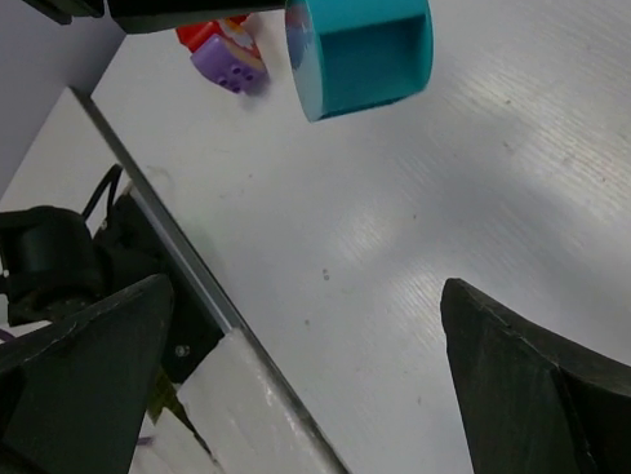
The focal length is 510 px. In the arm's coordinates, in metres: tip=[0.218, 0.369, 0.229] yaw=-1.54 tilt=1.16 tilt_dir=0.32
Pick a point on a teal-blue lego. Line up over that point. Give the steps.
Teal-blue lego: at (364, 38)
Going straight down, the gripper lands at: (499, 312)
Offset right in the picture: about 0.029 m (measured parallel to the ground, though from here the point appears left of the landing spot)
Offset up in the picture: about 0.063 m
Picture right, in the arm's axes = (cos(yaw), sin(yaw)) = (cos(-1.54), sin(-1.54)) = (0.031, -1.000)
Picture up, in the arm's axes = (-sin(yaw), cos(yaw)) = (1.000, 0.031)
Move = offset right * picture right + offset up * picture up = 0.029 * (0.031, -1.000) + 0.063 * (1.000, 0.031) = (0.064, -0.027) m
Goal = tip + move = (0.218, 0.369) + (0.064, -0.027) = (0.282, 0.342) m
Length of the move = sqrt(0.064^2 + (-0.027)^2) = 0.069 m
Lined up to begin with (within 0.02 m)? 0.069 >= 0.02, so no
